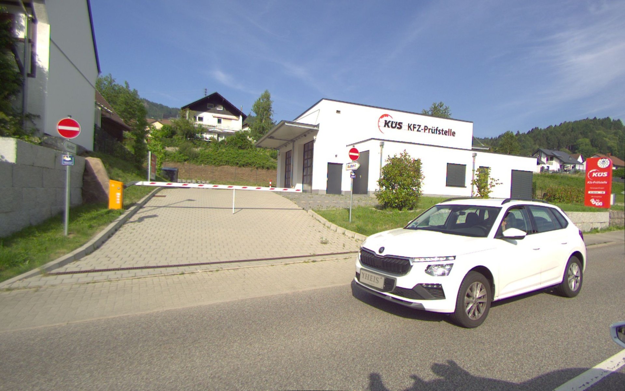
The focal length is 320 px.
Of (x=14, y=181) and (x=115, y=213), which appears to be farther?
(x=115, y=213)

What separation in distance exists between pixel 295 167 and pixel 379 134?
7.58 m

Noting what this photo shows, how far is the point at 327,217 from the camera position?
1081 cm

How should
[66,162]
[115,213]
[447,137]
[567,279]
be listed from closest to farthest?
[567,279], [115,213], [66,162], [447,137]

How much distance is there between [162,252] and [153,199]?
269 inches

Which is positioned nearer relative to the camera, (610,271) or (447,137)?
(610,271)

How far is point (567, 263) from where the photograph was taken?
5.17 meters

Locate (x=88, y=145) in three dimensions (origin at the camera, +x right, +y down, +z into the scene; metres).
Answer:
(-11.09, -2.47, 15.70)

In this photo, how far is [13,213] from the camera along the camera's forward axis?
6.99 meters

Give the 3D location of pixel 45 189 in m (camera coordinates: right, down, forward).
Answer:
(-7.16, -0.22, 8.51)

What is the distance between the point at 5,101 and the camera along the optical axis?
9327 mm

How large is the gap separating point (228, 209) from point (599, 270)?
35.0ft

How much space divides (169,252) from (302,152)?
69.4 ft

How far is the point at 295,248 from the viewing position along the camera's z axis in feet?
26.4

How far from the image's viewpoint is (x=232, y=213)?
11.2m

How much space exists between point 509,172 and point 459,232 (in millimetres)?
22571

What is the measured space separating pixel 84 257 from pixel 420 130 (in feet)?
76.0

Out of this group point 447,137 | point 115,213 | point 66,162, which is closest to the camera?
point 115,213

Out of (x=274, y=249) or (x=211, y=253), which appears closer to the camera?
(x=211, y=253)

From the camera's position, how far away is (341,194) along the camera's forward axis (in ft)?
61.6

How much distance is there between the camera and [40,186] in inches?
326

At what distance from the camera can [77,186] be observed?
10.9 meters

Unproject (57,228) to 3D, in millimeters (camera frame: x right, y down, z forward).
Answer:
(-5789, 663, 7211)
